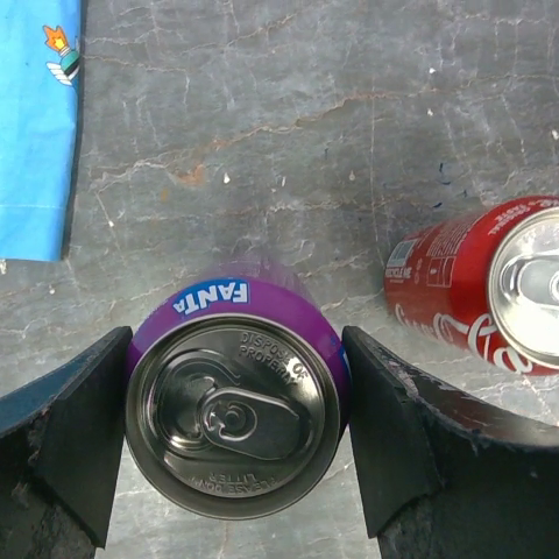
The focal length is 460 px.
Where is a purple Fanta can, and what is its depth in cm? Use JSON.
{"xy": [239, 393], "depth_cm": 11.0}
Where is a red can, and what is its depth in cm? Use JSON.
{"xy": [438, 267], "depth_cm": 17.7}
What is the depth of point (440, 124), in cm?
26.0
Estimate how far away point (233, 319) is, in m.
0.11
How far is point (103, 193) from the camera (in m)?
0.27
